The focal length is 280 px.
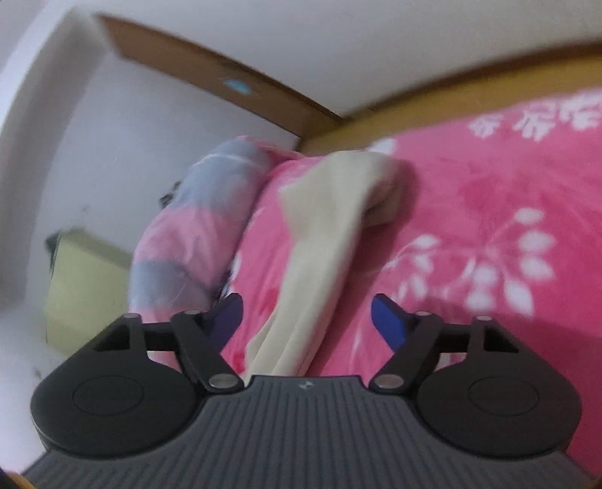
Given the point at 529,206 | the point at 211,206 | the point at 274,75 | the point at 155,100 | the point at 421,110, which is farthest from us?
the point at 155,100

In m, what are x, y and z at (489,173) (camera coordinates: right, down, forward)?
(0.135, -0.047, 0.172)

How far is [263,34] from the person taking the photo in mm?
1023

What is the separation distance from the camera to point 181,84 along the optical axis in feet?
6.75

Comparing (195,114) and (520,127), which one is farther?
(195,114)

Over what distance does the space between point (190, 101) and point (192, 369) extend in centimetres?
261.6

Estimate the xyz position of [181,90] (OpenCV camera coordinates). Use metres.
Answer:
(-1.110, -1.302, 2.078)

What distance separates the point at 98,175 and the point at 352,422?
109.74 inches

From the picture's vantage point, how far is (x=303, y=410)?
0.05 metres

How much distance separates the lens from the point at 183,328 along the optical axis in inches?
3.23

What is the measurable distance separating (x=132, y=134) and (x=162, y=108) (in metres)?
0.36

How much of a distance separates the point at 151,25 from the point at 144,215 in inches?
65.09

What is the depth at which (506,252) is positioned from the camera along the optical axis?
137 millimetres

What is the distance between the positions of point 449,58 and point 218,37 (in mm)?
1113

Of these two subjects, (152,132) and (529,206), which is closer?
(529,206)

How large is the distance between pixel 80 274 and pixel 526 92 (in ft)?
10.12

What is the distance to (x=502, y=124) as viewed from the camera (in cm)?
17.6

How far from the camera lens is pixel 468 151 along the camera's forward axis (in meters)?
0.20

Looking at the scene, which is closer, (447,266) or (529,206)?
(529,206)

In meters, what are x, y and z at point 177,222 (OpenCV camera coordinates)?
(-0.338, -0.037, 0.682)

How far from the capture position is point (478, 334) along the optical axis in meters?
0.07

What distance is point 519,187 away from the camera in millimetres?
144

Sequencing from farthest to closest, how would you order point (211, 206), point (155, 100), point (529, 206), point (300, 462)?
1. point (155, 100)
2. point (211, 206)
3. point (529, 206)
4. point (300, 462)
